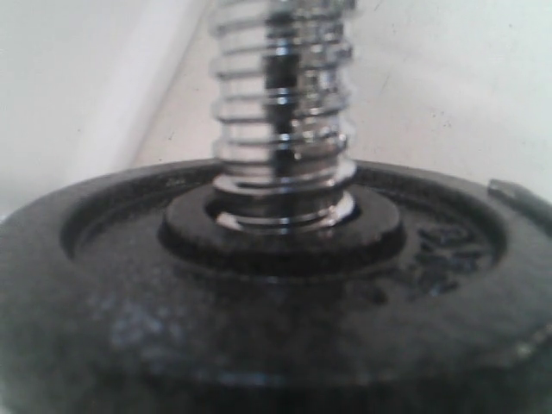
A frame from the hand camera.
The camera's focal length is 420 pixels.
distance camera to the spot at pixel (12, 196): 16.1cm
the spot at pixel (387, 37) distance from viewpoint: 16.2cm
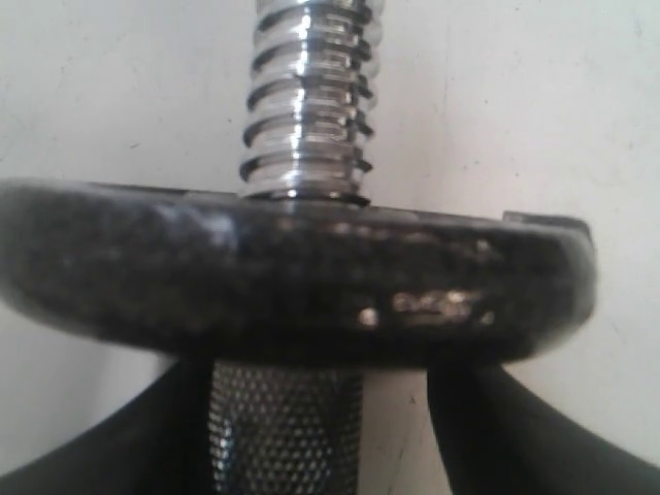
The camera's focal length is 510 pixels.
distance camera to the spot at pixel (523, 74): 16.0cm
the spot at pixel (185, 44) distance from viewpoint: 13.9cm
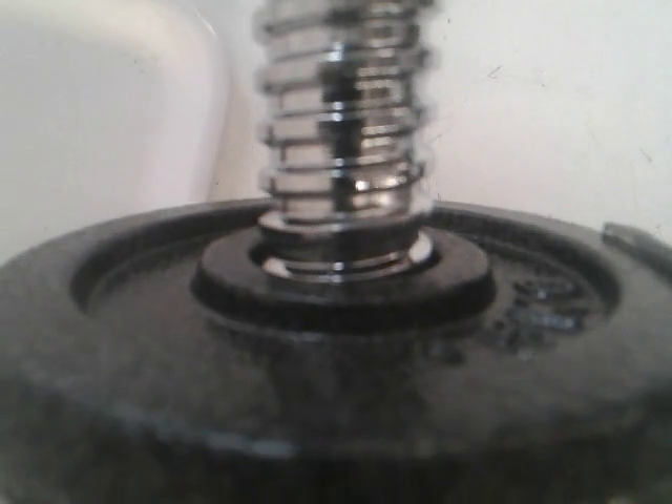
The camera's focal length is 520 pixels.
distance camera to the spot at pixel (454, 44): 18.2cm
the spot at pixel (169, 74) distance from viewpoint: 16.4cm
